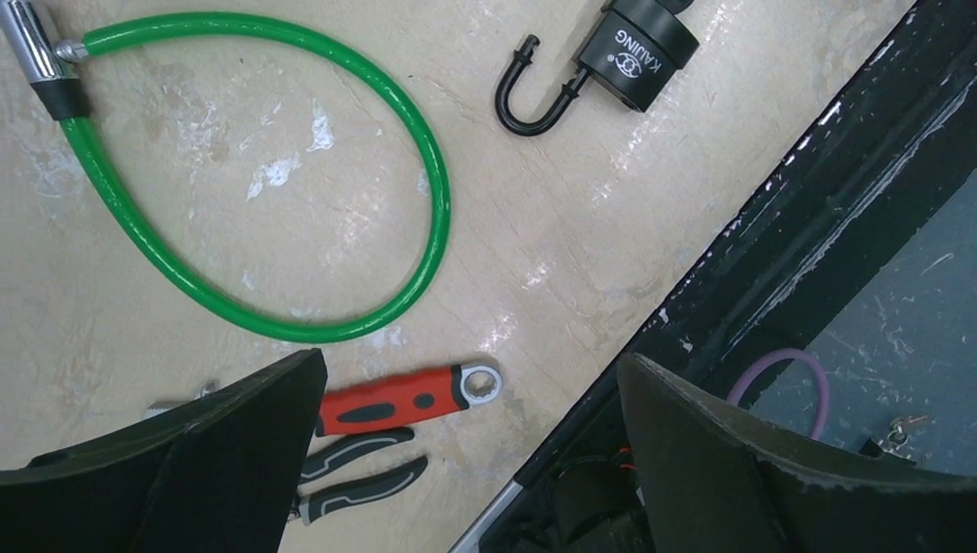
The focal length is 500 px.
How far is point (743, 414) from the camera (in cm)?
9.7
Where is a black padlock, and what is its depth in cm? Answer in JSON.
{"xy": [640, 46], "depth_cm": 27.2}
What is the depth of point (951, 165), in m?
0.329
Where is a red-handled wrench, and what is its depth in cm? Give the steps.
Pixel: (401, 400)
Opposite edges: (402, 376), (412, 422)
Size in pixels = √((412 - 402)² + (422 - 376)²) = 47 px
Physical size ≈ 3.4 cm
Depth = focal length × physical size / size in pixels = 500 × 3.4 / 47 = 36.2 cm
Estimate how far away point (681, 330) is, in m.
0.353
